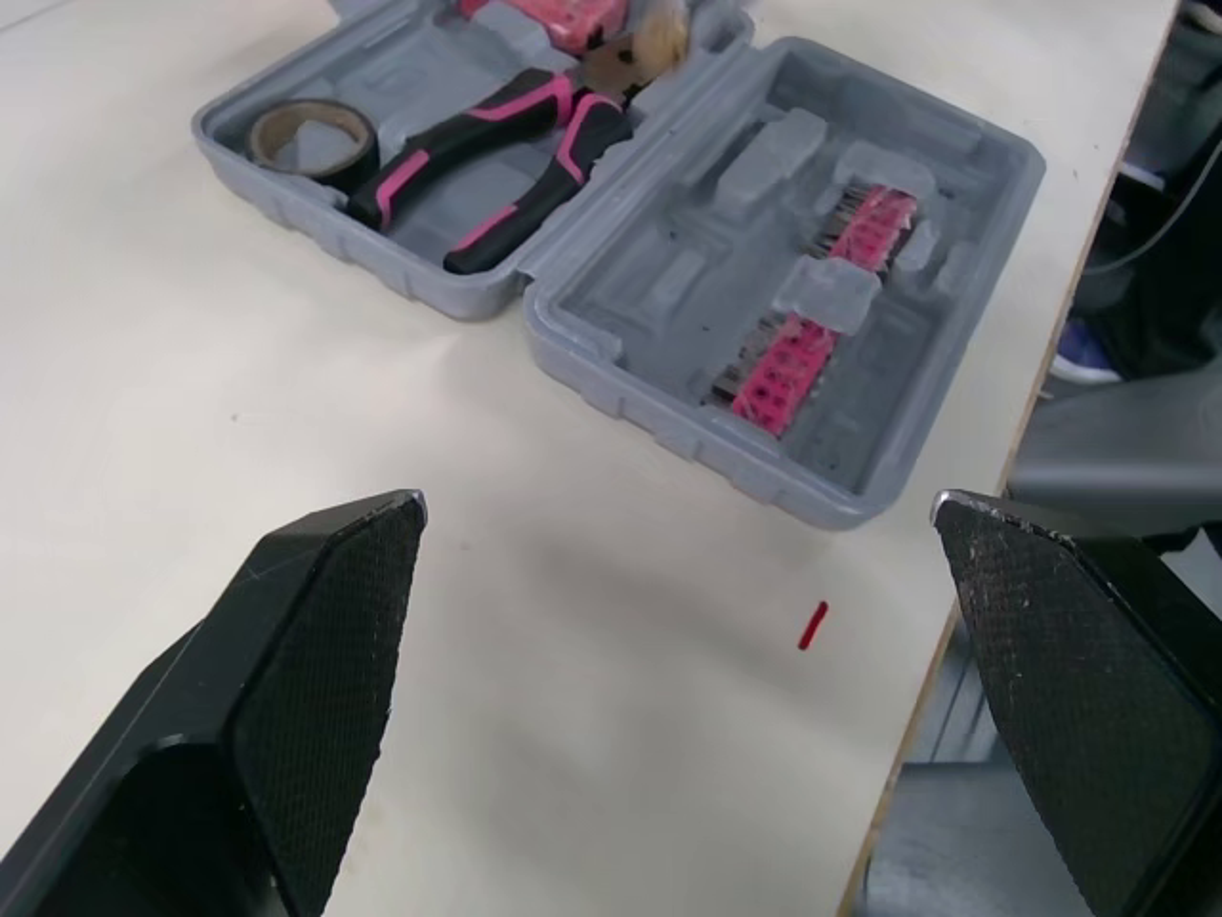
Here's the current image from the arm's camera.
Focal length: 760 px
Judging by the image, how wide do you think the tape roll at (x=281, y=123) is? (in cm)
Answer:
about 4.3 centimetres
From this vantage point, how far off is the tape roll at (x=281, y=123)? (in cm)
Answer:
about 25.5 centimetres
So how far is the tool case at (x=646, y=281) from the tape roll at (x=281, y=123)? (in cm)
Answer:
about 13.7 centimetres
